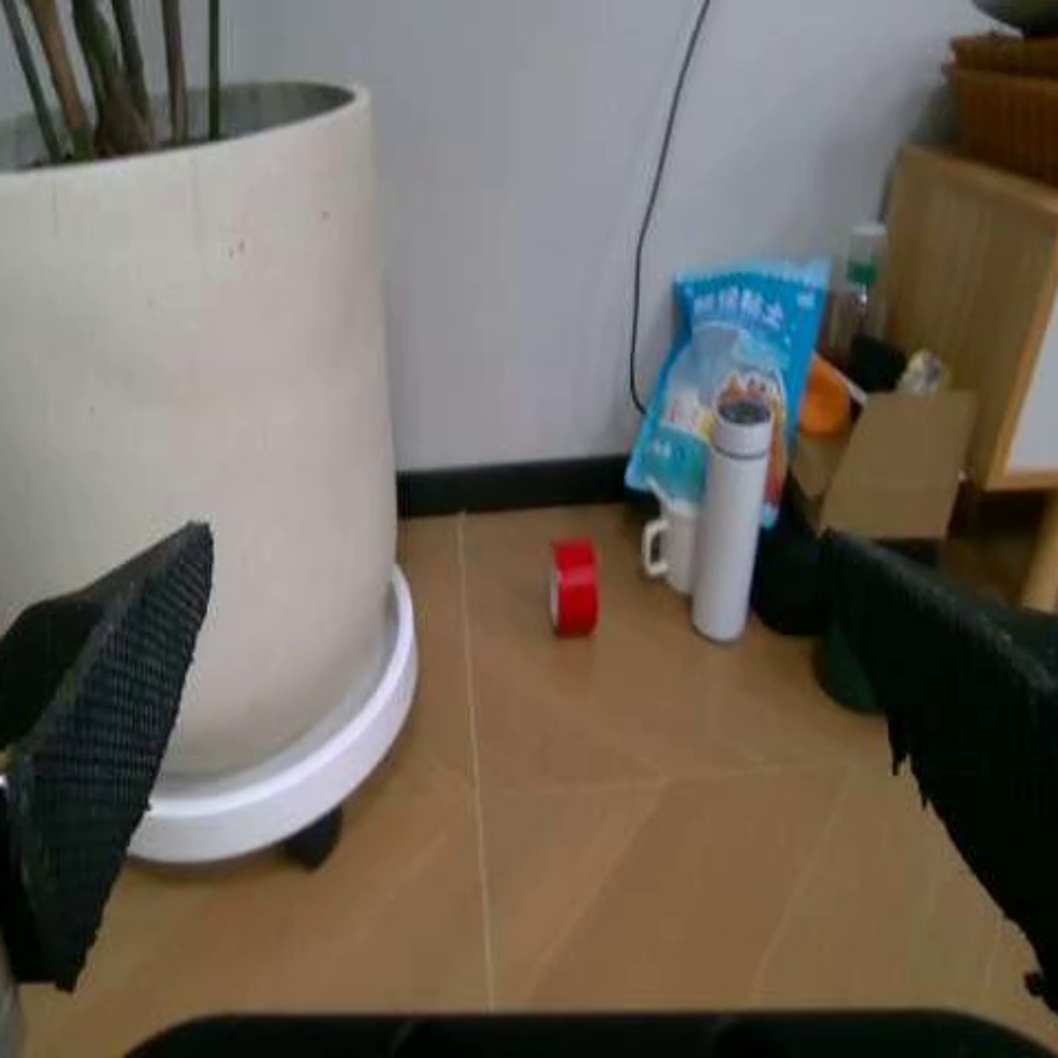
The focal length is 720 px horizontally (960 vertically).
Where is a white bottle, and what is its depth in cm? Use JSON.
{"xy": [735, 497], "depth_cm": 82.1}
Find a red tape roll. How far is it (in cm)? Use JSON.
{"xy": [576, 567], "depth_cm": 88.0}
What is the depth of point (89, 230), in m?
0.434
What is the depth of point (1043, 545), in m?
0.859
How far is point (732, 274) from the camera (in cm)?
94.6
